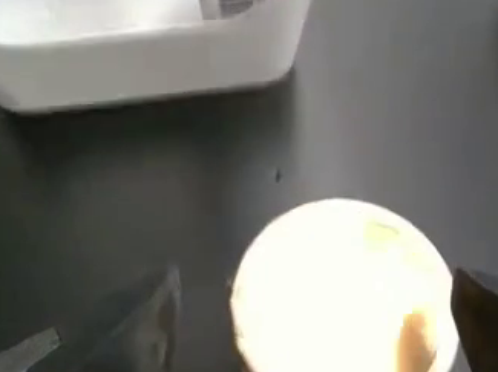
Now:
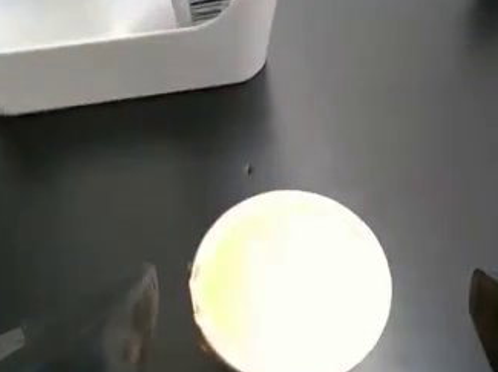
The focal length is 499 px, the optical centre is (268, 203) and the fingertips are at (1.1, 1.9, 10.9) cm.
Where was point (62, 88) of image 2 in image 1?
[81, 84]
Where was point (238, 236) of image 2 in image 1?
[275, 254]
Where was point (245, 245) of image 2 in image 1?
[284, 264]
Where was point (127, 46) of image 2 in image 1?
[151, 41]
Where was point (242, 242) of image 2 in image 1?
[280, 261]
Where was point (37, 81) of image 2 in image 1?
[56, 76]
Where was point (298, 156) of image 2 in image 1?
[327, 162]
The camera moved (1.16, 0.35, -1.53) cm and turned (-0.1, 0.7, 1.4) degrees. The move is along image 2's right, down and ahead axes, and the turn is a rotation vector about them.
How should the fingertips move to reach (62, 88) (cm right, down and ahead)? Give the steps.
Same point in image 1: (81, 84)
Lens distortion: small
With the camera's turn undone = (81, 84) rotated by (0.1, -0.7, -1.4) degrees = (71, 87)
Parallax in x = 71 - 62 = 9 px, too small to triangulate
Estimated depth ≈ 27.7 cm
Right of the camera ≈ -11.6 cm
Down from the camera ≈ -6.5 cm
From the fingertips = (right, down, depth) - fingertips = (-11.6, -6.5, 27.7) - (1.1, 1.9, 10.9) = (-12.7, -8.4, 16.8) cm
Would the fingertips close on that exact spot? no
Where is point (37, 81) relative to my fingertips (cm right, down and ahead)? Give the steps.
Same point in image 1: (56, 76)
Lens distortion: small
With the camera's turn undone = (56, 76) rotated by (0.1, -0.7, -1.4) degrees = (46, 80)
Parallax in x = 46 - 37 = 9 px, too small to triangulate
Estimated depth ≈ 26.7 cm
Right of the camera ≈ -12.5 cm
Down from the camera ≈ -6.6 cm
From the fingertips = (right, down, depth) - fingertips = (-12.5, -6.6, 26.7) - (1.1, 1.9, 10.9) = (-13.6, -8.5, 15.8) cm
Would the fingertips close on that exact spot? no
